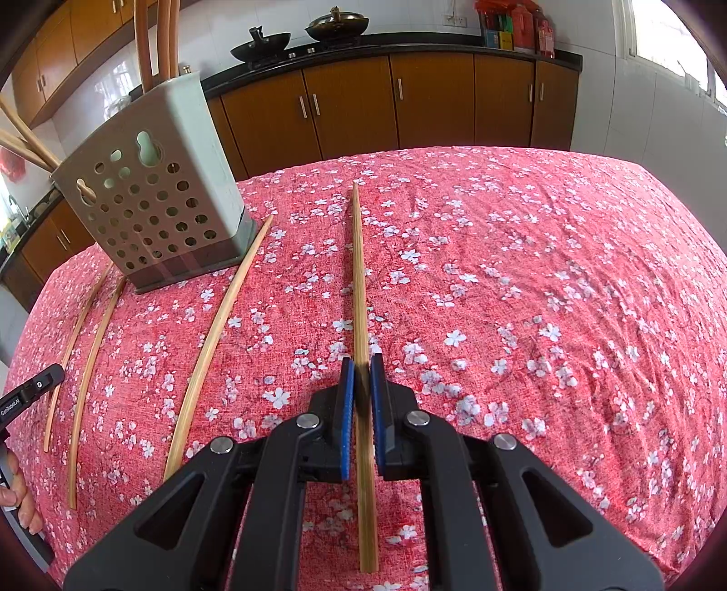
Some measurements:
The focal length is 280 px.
- If you measured from the camera, would the spot at (366, 180) or the spot at (245, 77) be closer?
- The spot at (366, 180).
- Report the depth value at the spot at (232, 366). In mm, please.
- 142 millimeters.
- Would the spot at (321, 207) be farther from the viewpoint than the spot at (246, 165)? Write 1 for yes and 0 for no.
- 0
